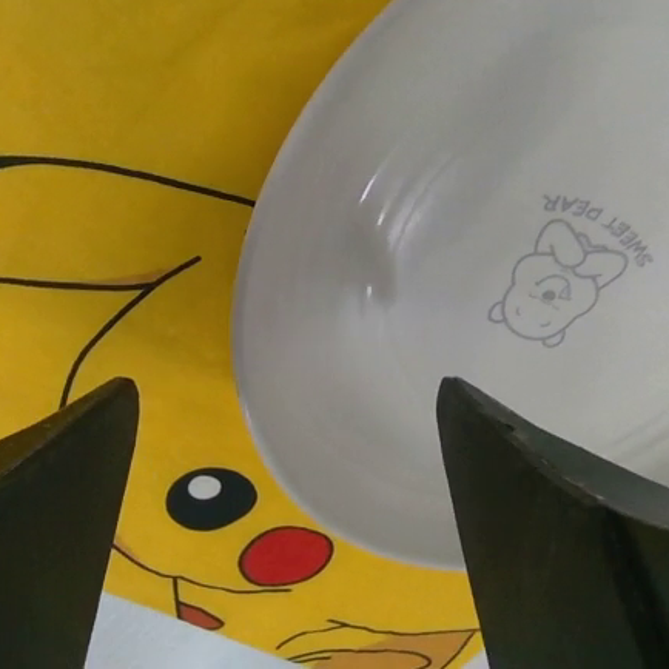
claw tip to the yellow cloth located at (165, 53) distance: 8.1 cm
